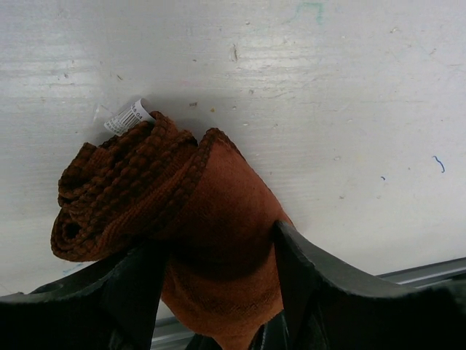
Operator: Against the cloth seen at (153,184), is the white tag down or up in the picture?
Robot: Up.
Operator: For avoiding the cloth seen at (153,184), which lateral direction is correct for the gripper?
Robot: Right.
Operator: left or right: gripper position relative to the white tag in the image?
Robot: Right.
